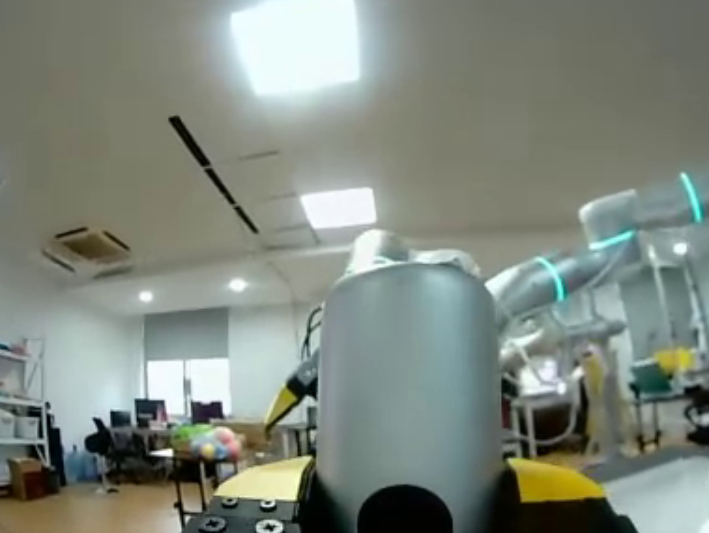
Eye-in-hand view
Q1. Give the depth of the surface at [502, 62] relative to the camera.
A1. About 1.95 metres

Q2. is the camera less than 2 metres away from the surface at [182, 253]
A2. No

Q3. Give me the range from the camera to the surface at [459, 43].
A3. About 1.84 metres

Q4. Range to the surface at [511, 290]?
A4. About 0.64 metres

Q5. If I'm looking through this camera, how far away is the surface at [348, 176]?
A5. About 3.05 metres

Q6. Judging by depth only, is the surface at [416, 126] nearer to the viewer than the surface at [242, 374]?
A6. Yes

Q7. Work out how far the surface at [416, 126] is from the surface at [242, 374].
A7. About 3.92 metres

